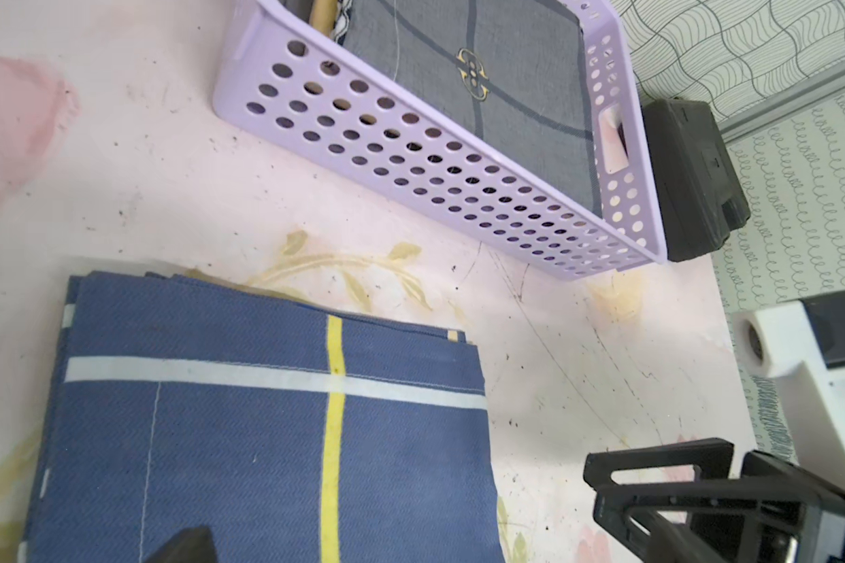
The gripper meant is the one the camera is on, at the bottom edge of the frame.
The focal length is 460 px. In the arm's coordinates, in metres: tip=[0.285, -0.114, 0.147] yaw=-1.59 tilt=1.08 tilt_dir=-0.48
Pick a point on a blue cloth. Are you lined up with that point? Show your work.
Blue cloth: pixel (160, 458)
Spot straight below the gripper: (235, 540)
Offset right in the picture ≈ -0.033 m
Offset up in the picture ≈ 0.026 m
Picture right, in the arm's axes = (cos(yaw), sin(yaw)) = (cos(-1.59), sin(-1.59)) = (-0.019, -1.000)
Picture up, in the arm's axes = (-sin(yaw), cos(yaw)) = (1.000, -0.019)
Move = offset right × picture right + offset up × picture up = -0.033 × (-0.019, -1.000) + 0.026 × (1.000, -0.019) = (0.027, 0.033) m
Goal = tip + move = (0.285, -0.114) + (0.027, 0.033) = (0.312, -0.081) m
Length of the move = √(0.027² + 0.033²) = 0.043 m
Lined up (within 0.02 m)? 0.043 ≥ 0.02, so no
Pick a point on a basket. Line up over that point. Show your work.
Basket: pixel (300, 92)
Spot straight below the gripper: (235, 540)
Offset right in the picture ≈ -0.018 m, after correcting for the viewing angle (in raw pixels, the point is right of the landing spot)
Offset up in the picture ≈ 0.172 m
Picture right, in the arm's axes = (cos(yaw), sin(yaw)) = (cos(-1.59), sin(-1.59)) = (-0.019, -1.000)
Picture up, in the arm's axes = (-sin(yaw), cos(yaw)) = (1.000, -0.019)
Move = offset right × picture right + offset up × picture up = -0.018 × (-0.019, -1.000) + 0.172 × (1.000, -0.019) = (0.172, 0.015) m
Goal = tip + move = (0.285, -0.114) + (0.172, 0.015) = (0.457, -0.099) m
Length of the move = √(0.172² + 0.015²) = 0.173 m
Lined up to begin with (within 0.02 m)? 0.173 ≥ 0.02, so no
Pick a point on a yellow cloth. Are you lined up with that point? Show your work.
Yellow cloth: pixel (327, 5)
Spot straight below the gripper: (235, 540)
Offset right in the picture ≈ -0.009 m, after correcting for the viewing angle (in raw pixels, the point is right of the landing spot)
Offset up in the picture ≈ 0.244 m
Picture right, in the arm's axes = (cos(yaw), sin(yaw)) = (cos(-1.59), sin(-1.59)) = (-0.019, -1.000)
Picture up, in the arm's axes = (-sin(yaw), cos(yaw)) = (1.000, -0.019)
Move = offset right × picture right + offset up × picture up = -0.009 × (-0.019, -1.000) + 0.244 × (1.000, -0.019) = (0.244, 0.004) m
Goal = tip + move = (0.285, -0.114) + (0.244, 0.004) = (0.529, -0.110) m
Length of the move = √(0.244² + 0.004²) = 0.244 m
Lined up (within 0.02 m)? 0.244 ≥ 0.02, so no
